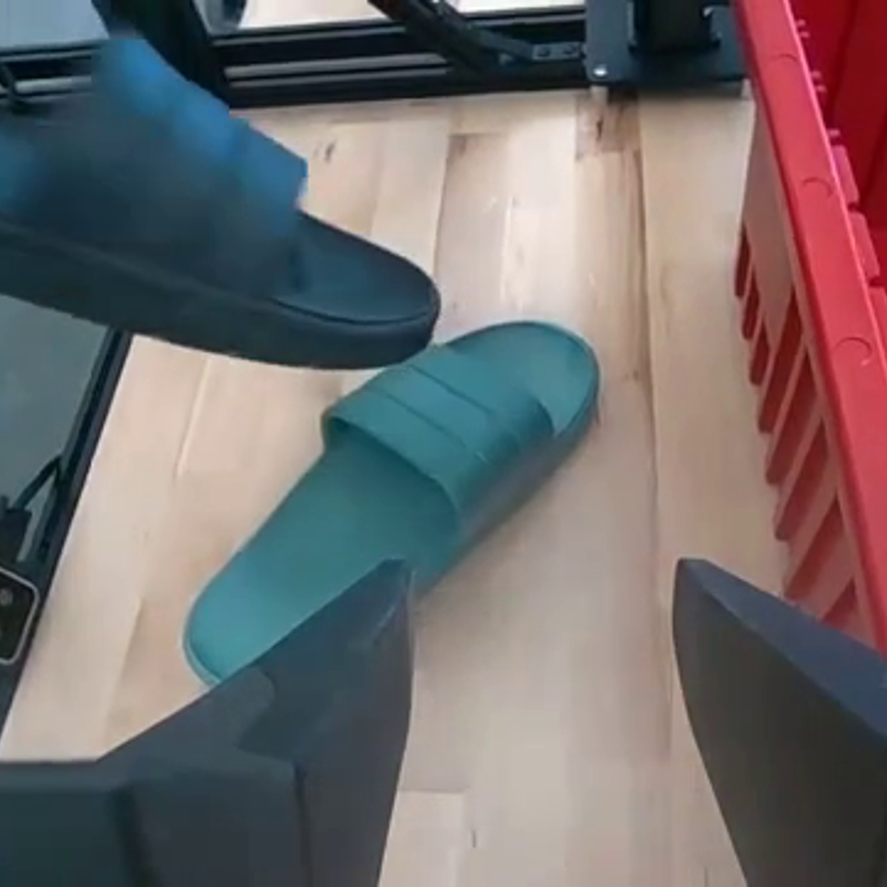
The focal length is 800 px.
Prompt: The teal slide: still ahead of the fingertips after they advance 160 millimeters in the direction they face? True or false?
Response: true

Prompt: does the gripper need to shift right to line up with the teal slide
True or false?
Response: false

